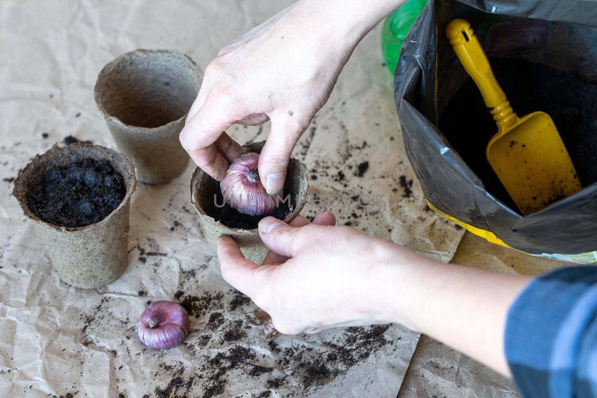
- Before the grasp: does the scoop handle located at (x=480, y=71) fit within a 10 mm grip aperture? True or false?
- false
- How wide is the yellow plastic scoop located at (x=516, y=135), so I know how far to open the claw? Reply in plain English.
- Probably around 73 mm.
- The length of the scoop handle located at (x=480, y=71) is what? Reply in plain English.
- Roughly 112 mm at its longest.
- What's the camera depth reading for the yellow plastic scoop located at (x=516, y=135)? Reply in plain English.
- Somewhere near 735 mm.
